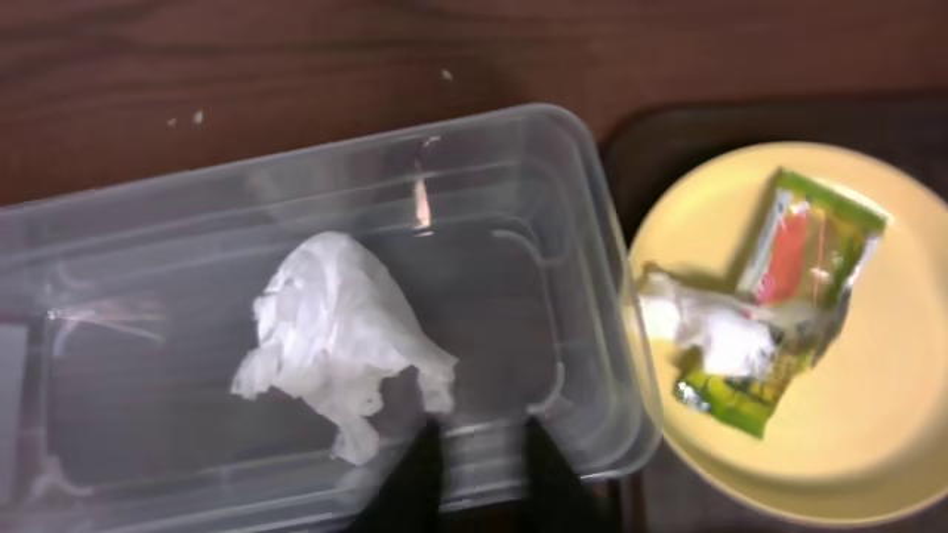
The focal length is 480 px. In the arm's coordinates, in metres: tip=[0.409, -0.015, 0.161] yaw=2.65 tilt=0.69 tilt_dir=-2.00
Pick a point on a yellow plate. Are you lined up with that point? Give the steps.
Yellow plate: at (845, 467)
Spot straight below the gripper: (489, 401)
Error right in the image ≈ 0.177 m
Error up in the image ≈ -0.030 m
Image right, in the arm's axes = (cos(yaw), sin(yaw)) = (cos(2.65), sin(2.65)) = (-0.882, 0.472)
Image up, in the arm's axes = (-sin(yaw), cos(yaw)) = (-0.472, -0.882)
Move = error right × image right + error up × image up = 0.177 × (-0.882, 0.472) + (-0.030) × (-0.472, -0.882) = (-0.142, 0.110) m
Target = tip + move = (0.409, -0.015) + (-0.142, 0.110) = (0.267, 0.095) m
Distance to move = √((-0.142)² + 0.110²) = 0.180 m
Lined up (within 0.02 m)? 0.180 ≥ 0.02, so no
